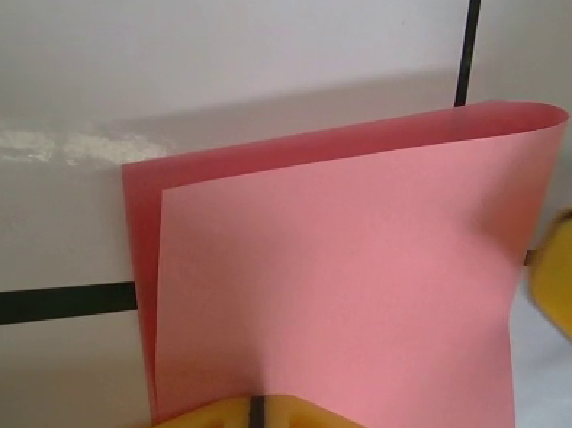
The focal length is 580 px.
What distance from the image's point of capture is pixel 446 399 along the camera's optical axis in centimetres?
12.4

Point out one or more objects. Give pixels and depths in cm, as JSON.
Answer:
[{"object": "sheet", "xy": [352, 285], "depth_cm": 9.5}]

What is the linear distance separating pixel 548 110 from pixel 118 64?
98 millimetres

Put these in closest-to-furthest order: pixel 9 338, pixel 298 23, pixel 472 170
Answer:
pixel 9 338 < pixel 298 23 < pixel 472 170

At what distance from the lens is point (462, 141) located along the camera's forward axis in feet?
0.336

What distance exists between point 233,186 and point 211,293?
0.050 ft

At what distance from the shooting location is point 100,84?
0.067 metres

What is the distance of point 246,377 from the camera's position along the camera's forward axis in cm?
8.7

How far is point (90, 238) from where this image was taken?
70mm

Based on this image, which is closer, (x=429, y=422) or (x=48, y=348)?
(x=48, y=348)

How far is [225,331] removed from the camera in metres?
0.083

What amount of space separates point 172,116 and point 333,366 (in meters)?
0.050

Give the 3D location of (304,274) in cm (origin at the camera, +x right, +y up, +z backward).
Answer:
(0.3, -0.9, -8.8)

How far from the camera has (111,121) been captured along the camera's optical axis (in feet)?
0.225

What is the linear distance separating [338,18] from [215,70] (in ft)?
0.082

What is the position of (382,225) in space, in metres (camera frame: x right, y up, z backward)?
(0.016, -0.002, -0.096)

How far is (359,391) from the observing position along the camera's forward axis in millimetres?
103

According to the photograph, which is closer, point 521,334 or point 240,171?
point 240,171
